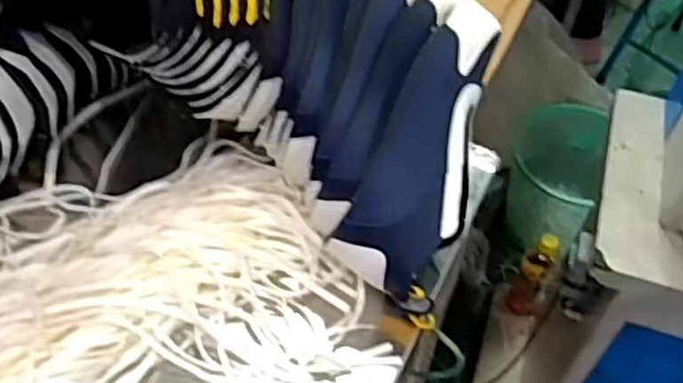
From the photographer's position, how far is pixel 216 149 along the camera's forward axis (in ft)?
2.117

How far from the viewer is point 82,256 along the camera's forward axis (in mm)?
541

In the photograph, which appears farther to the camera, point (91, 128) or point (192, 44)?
point (91, 128)

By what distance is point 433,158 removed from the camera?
515 millimetres

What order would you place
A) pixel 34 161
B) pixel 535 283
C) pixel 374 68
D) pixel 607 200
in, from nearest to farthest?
pixel 374 68, pixel 34 161, pixel 607 200, pixel 535 283

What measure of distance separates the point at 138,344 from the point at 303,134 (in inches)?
7.63

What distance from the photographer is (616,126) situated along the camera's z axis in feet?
2.829

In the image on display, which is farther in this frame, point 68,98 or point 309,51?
point 68,98

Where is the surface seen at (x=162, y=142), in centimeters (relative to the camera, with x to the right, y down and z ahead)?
(-18.7, -5.1, 73.8)

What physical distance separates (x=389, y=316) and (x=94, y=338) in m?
0.224

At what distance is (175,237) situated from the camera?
55.9 centimetres

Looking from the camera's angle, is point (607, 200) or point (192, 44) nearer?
point (192, 44)

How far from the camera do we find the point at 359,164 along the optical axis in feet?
1.611

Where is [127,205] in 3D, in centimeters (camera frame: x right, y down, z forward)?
(-17.6, 1.1, 57.6)

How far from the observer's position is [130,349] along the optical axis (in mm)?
508

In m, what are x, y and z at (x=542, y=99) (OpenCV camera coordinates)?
(0.453, -0.208, 1.580)

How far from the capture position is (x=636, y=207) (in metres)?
0.777

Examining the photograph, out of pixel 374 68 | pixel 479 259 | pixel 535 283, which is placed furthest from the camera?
pixel 479 259

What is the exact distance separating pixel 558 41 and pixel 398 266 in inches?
47.64

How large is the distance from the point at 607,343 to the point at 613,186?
7.44 inches

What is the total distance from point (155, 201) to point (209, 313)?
105 mm

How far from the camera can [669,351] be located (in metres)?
0.776

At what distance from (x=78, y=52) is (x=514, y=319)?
1038mm
